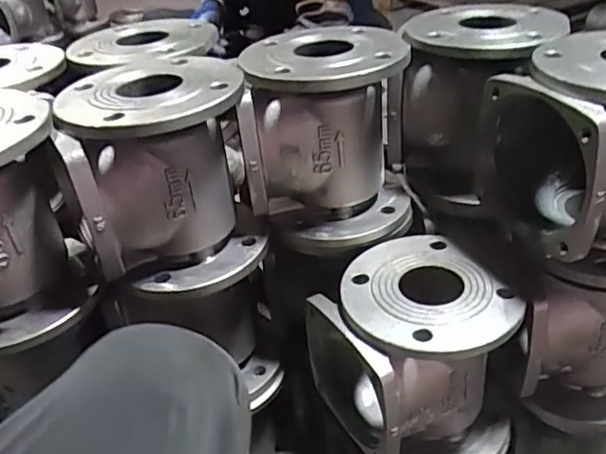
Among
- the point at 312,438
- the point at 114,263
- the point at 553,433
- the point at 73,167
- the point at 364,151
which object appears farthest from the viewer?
the point at 312,438

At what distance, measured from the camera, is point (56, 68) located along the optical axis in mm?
653

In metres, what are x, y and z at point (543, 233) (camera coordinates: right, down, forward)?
(0.228, 0.006, 0.560)

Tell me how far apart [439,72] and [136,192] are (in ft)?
1.172

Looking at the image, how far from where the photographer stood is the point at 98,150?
0.522 metres

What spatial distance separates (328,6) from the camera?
1.386 metres

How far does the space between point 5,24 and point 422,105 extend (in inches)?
49.30

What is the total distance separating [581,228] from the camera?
1.697 ft

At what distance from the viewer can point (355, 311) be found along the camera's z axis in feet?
1.849

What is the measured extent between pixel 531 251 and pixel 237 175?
0.433 m

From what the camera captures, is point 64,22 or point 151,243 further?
point 64,22

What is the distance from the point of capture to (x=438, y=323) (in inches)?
21.04

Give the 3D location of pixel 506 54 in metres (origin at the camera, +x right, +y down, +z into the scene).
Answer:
(0.211, -0.179, 0.611)

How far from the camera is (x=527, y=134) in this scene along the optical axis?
23.41 inches

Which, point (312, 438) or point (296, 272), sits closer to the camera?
point (296, 272)

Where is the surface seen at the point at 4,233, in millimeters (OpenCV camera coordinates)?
(-261, 5, 528)

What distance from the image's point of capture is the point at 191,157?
56.1cm

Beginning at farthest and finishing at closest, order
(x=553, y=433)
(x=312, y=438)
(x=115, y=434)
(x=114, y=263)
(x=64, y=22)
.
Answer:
(x=64, y=22), (x=312, y=438), (x=553, y=433), (x=114, y=263), (x=115, y=434)

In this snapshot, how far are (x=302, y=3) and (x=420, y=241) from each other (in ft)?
2.949

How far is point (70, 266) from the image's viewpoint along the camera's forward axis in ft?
2.096

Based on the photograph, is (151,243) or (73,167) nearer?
(73,167)

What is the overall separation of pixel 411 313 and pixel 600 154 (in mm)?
209
